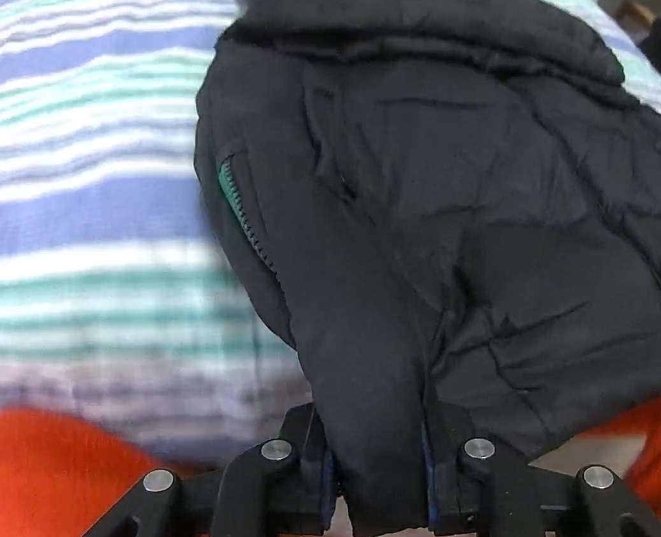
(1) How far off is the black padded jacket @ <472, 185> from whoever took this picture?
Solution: Roughly 23.2 centimetres.
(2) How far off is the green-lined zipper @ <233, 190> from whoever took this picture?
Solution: Roughly 18.6 centimetres.
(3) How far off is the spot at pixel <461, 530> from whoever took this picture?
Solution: Roughly 6.4 centimetres.
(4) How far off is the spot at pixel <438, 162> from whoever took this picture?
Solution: Roughly 23.3 centimetres.
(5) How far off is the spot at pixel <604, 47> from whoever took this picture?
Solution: Roughly 36.2 centimetres.
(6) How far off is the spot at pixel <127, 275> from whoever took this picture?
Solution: Roughly 19.5 centimetres.
